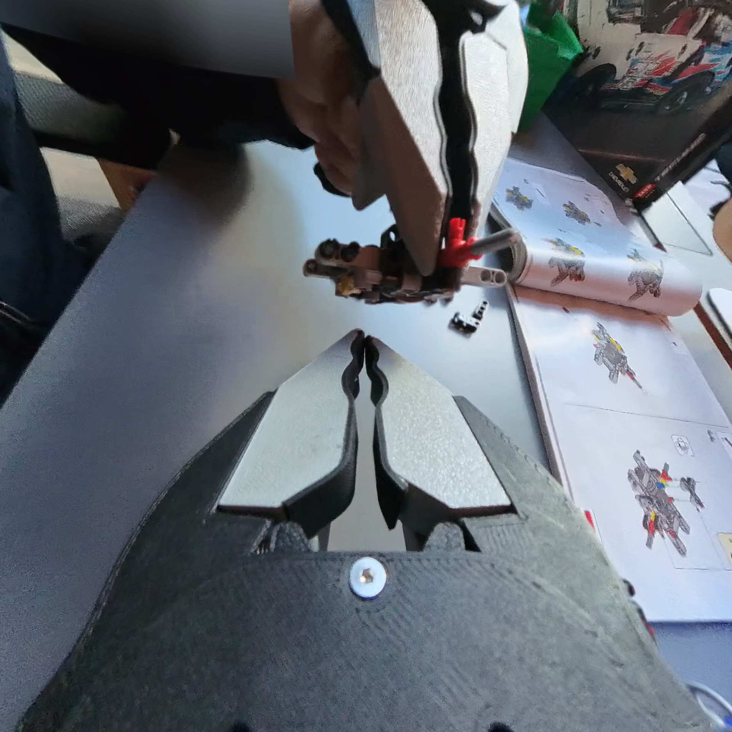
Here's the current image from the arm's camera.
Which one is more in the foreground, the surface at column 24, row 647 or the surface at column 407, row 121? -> surface at column 407, row 121
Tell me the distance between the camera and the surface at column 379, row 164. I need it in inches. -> 4.4
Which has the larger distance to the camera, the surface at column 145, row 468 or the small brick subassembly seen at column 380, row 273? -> surface at column 145, row 468
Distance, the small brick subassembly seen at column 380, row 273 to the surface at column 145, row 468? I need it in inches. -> 6.2
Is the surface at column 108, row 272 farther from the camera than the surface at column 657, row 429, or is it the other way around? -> surface at column 657, row 429
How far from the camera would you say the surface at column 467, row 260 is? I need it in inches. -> 4.0
